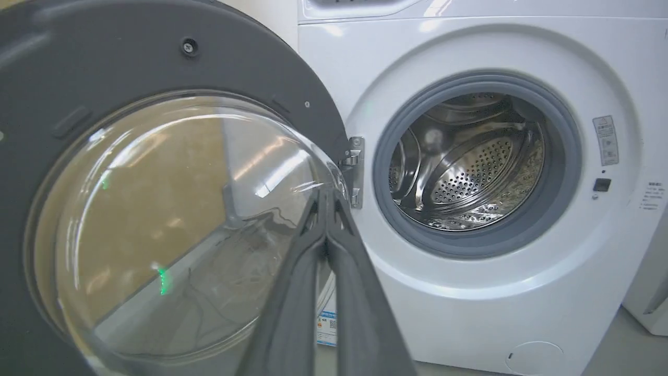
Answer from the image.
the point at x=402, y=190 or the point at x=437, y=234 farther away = point at x=402, y=190
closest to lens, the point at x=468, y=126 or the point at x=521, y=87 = point at x=521, y=87
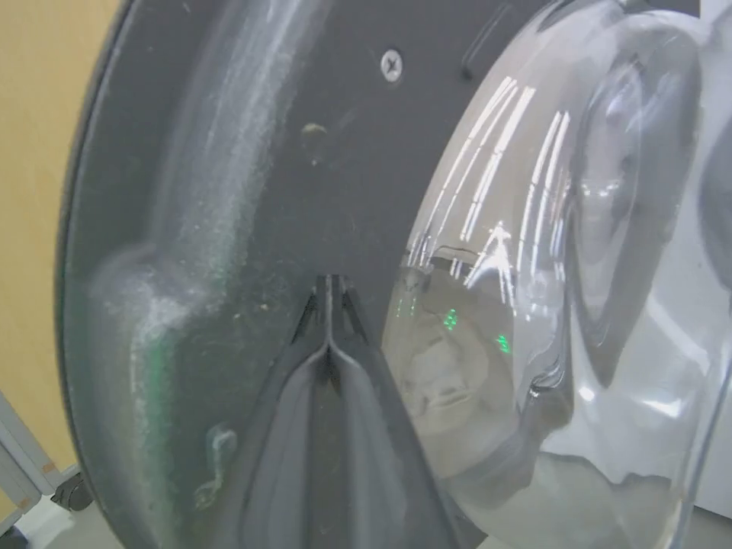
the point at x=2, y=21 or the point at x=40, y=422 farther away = point at x=40, y=422
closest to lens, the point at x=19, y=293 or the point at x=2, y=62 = point at x=2, y=62
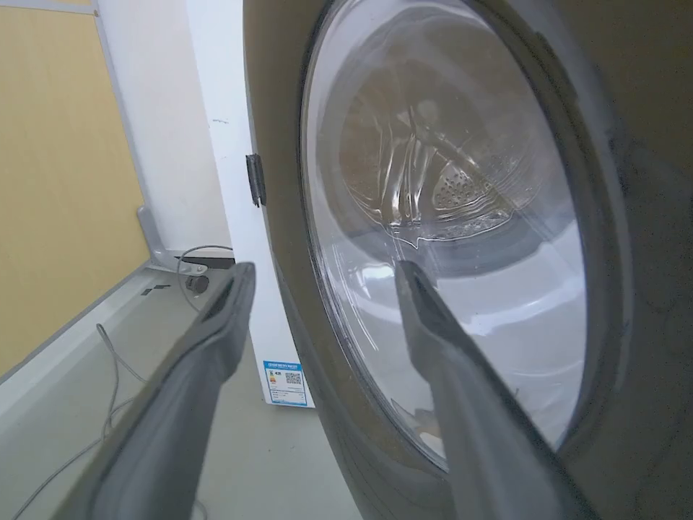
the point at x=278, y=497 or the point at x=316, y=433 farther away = point at x=316, y=433
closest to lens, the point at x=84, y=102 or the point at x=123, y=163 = point at x=84, y=102
